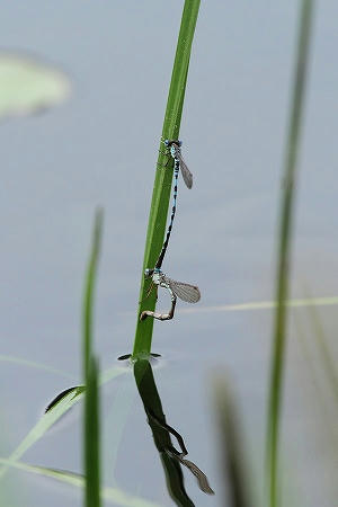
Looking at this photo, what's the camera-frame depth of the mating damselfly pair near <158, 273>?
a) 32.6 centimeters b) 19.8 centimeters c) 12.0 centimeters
a
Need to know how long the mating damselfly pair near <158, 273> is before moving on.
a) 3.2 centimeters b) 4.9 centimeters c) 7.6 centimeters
b
